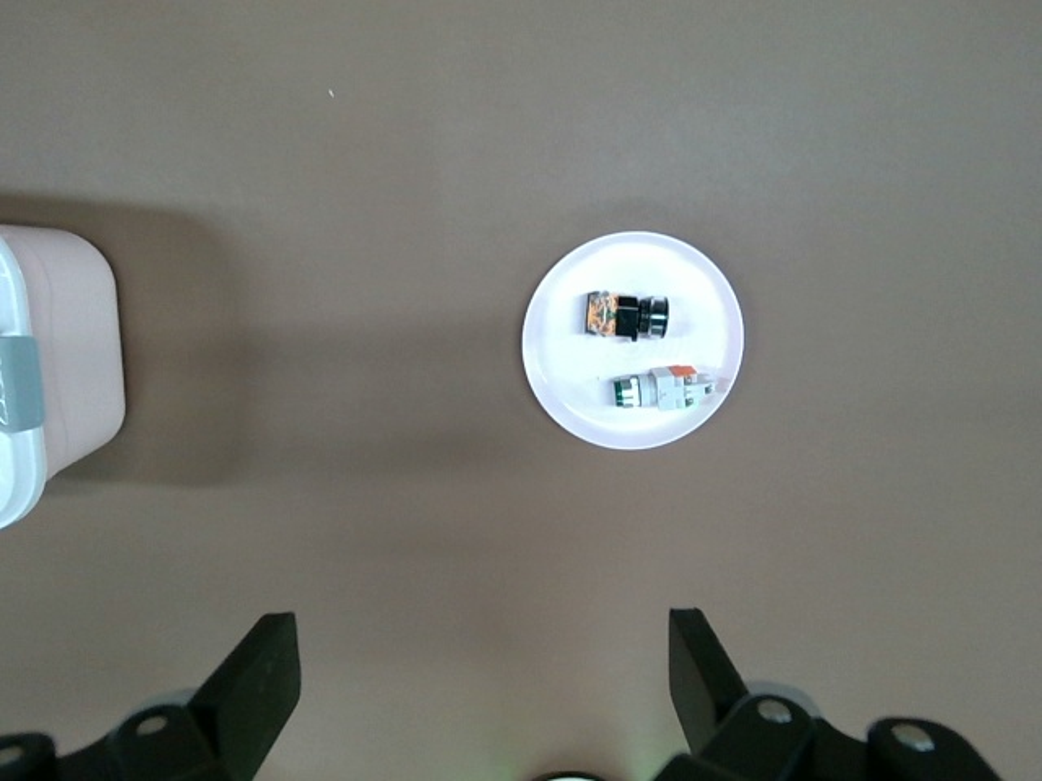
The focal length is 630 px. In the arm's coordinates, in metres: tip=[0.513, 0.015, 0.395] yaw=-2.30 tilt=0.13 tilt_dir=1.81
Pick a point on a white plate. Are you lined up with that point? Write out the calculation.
White plate: at (573, 365)
Going straight down, the gripper lands at: (542, 360)
Error right in the picture: about 0.027 m
Error up in the picture: about -0.005 m
Picture right, in the arm's axes = (cos(yaw), sin(yaw)) = (cos(-2.30), sin(-2.30)) = (-0.666, -0.746)
Picture up, in the arm's axes = (-sin(yaw), cos(yaw)) = (0.746, -0.666)
Move = error right * picture right + error up * picture up = 0.027 * (-0.666, -0.746) + (-0.005) * (0.746, -0.666) = (-0.022, -0.017) m
New position = tip + move = (0.513, 0.015) + (-0.022, -0.017) = (0.491, -0.002) m
Distance to move = sqrt((-0.022)^2 + (-0.017)^2) = 0.028 m
Lined up (within 0.02 m)? 0.028 >= 0.02, so no
